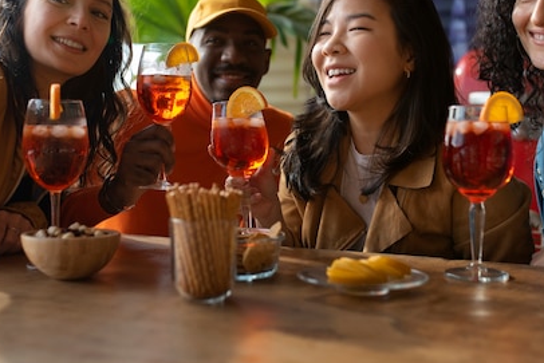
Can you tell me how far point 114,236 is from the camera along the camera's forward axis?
1393 millimetres

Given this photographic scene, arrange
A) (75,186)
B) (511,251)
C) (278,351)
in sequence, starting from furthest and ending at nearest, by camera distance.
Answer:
(75,186), (511,251), (278,351)

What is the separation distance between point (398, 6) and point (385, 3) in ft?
0.14

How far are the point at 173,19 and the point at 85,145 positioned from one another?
283cm

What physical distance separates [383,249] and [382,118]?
44 cm

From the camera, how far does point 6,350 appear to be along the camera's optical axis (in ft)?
3.06

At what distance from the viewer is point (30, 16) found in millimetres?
1993

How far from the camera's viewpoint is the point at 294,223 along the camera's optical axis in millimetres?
2213

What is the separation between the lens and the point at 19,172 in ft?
5.94

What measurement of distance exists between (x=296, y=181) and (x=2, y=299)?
112cm

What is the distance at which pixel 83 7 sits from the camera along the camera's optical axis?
1.99 metres

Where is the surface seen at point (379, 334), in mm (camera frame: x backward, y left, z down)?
(-1032, -148, 209)

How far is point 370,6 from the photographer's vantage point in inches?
84.1

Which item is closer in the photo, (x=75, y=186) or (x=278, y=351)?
(x=278, y=351)

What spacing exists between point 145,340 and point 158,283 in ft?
1.26

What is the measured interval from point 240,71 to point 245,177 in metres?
1.11

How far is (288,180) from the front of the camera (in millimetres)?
2224

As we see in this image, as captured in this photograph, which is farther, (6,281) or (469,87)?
(469,87)

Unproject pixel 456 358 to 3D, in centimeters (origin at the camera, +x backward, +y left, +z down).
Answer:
(-93, -23, 22)

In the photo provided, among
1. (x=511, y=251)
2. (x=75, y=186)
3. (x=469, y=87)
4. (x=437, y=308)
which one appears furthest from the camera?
(x=469, y=87)

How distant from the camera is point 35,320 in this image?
1076 millimetres

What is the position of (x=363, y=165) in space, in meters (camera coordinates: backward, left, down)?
(-2.19, -0.27, -0.05)

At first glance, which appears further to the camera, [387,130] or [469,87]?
[469,87]
